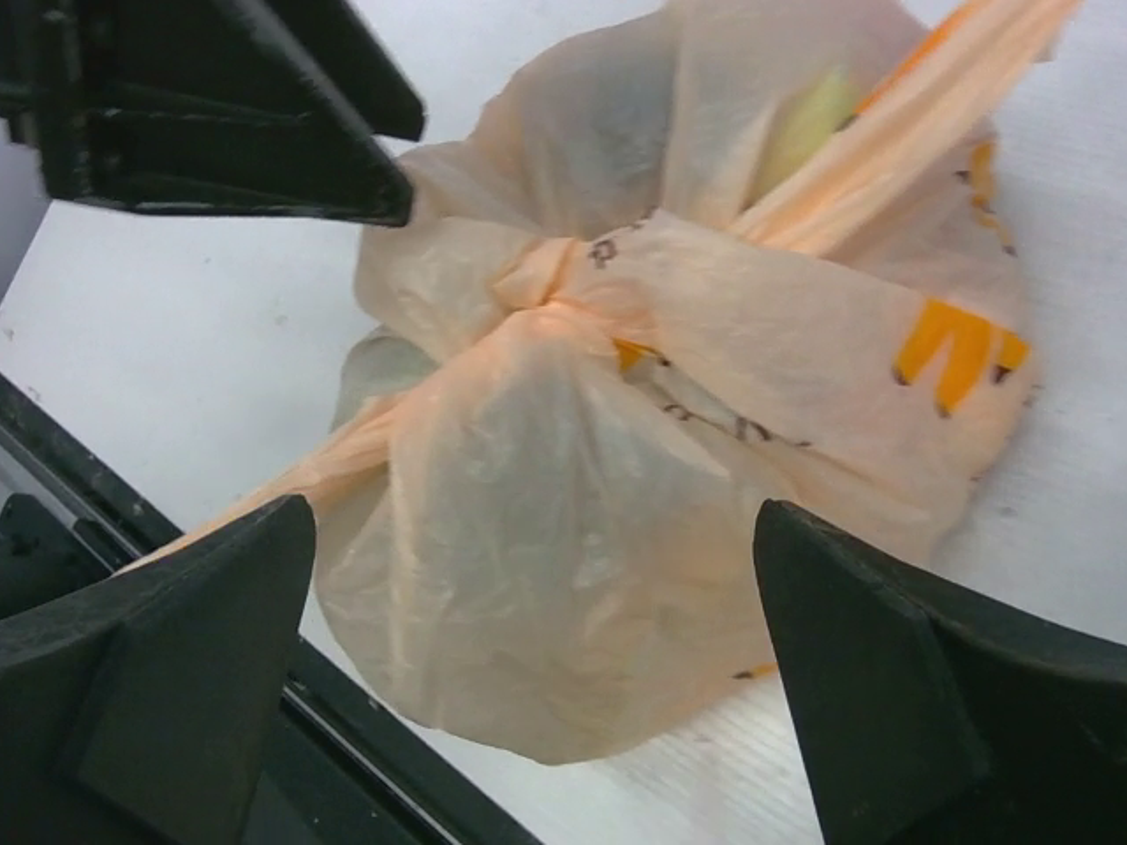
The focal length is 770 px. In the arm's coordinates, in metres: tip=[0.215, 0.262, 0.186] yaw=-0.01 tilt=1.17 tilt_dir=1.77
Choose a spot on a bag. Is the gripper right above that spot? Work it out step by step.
Bag: at (699, 333)
Spot straight below the gripper: (640, 542)
Gap right in the image ≈ 0.021 m
Gap up in the image ≈ 0.054 m
Image right, in the arm's axes = (cos(yaw), sin(yaw)) = (cos(-0.01), sin(-0.01)) = (1.000, -0.010)
Image up, in the arm's axes = (-sin(yaw), cos(yaw)) = (0.010, 1.000)
Move = gap right × image right + gap up × image up = 0.021 × (1.000, -0.010) + 0.054 × (0.010, 1.000) = (0.022, 0.054) m
New position = tip + move = (0.215, 0.262) + (0.022, 0.054) = (0.237, 0.316) m
Length of the move = √(0.022² + 0.054²) = 0.058 m
Lined up (within 0.02 m)? 0.058 ≥ 0.02, so no
